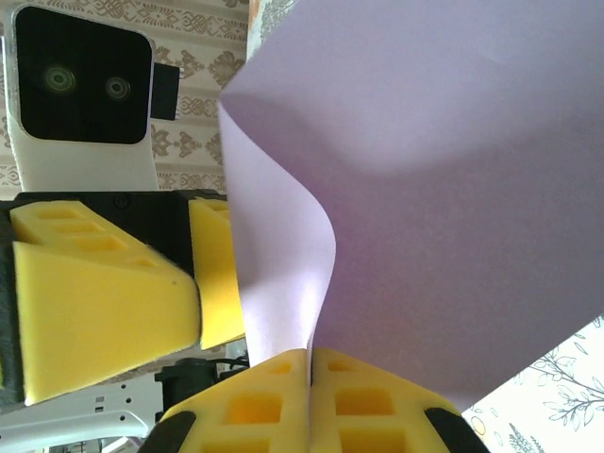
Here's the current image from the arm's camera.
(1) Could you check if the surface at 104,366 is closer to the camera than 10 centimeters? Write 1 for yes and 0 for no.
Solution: 1
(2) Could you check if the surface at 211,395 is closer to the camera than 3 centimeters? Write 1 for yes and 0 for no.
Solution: 0
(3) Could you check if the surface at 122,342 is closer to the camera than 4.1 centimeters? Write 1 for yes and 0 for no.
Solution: 0
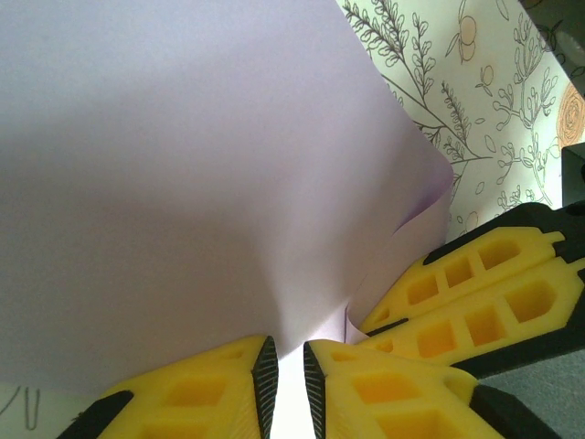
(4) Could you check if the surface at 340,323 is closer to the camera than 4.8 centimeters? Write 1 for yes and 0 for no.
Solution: 0
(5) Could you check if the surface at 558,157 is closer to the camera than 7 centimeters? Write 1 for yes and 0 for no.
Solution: 0
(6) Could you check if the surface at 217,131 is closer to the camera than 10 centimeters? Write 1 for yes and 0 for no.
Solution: 1
